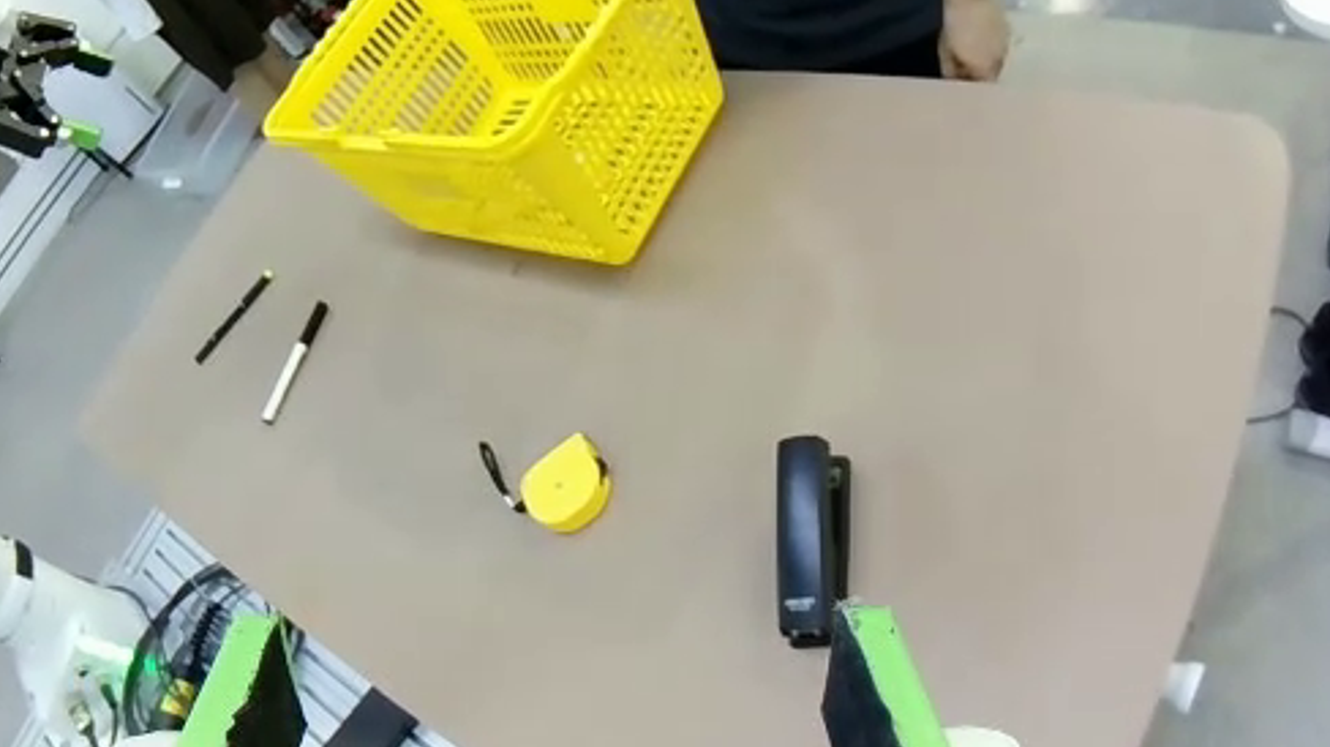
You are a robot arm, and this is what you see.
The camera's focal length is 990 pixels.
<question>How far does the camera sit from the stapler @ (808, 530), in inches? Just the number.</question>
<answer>20.7</answer>
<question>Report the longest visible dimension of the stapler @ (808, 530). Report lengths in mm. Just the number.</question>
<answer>120</answer>
